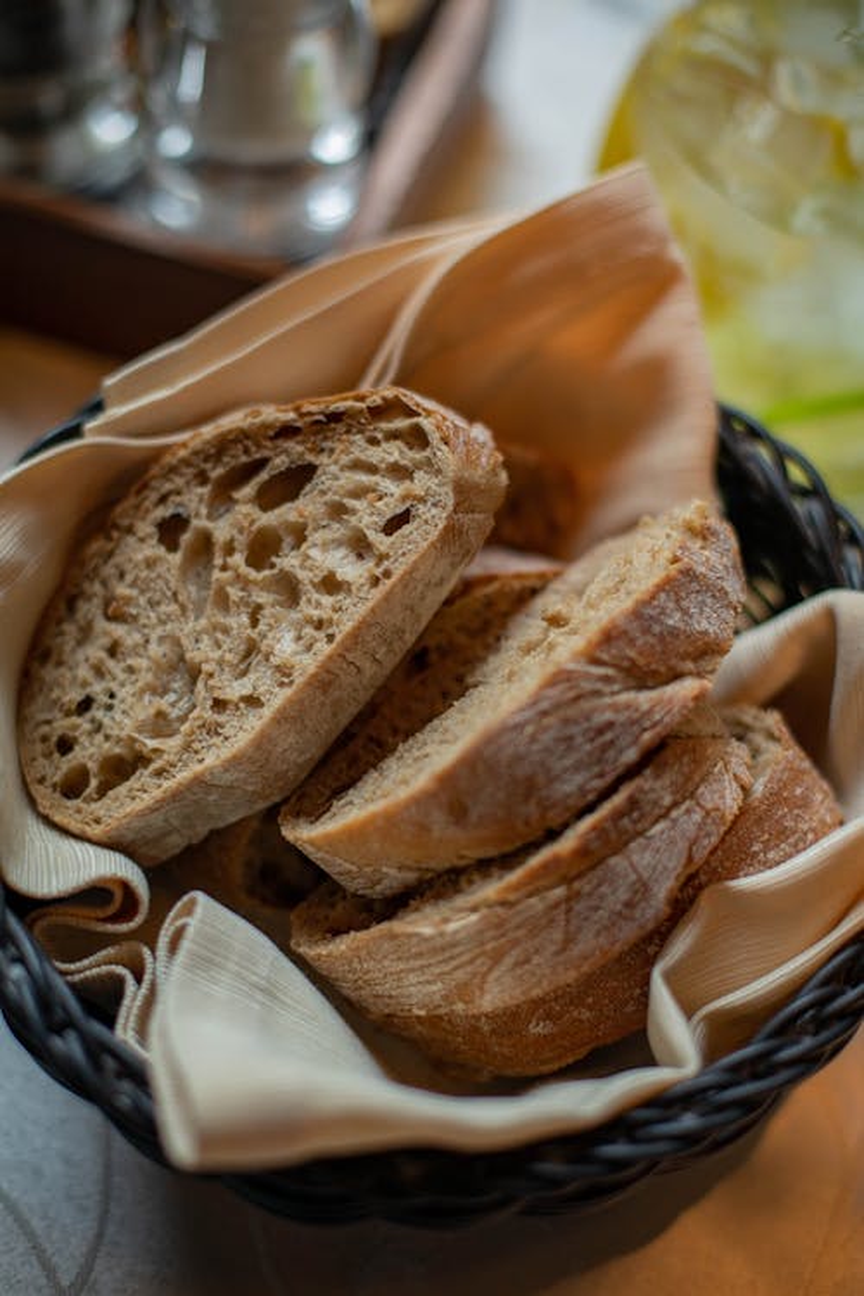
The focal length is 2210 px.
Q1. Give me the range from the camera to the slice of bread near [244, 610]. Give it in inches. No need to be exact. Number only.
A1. 16

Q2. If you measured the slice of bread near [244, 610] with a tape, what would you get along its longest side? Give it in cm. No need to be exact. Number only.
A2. 10

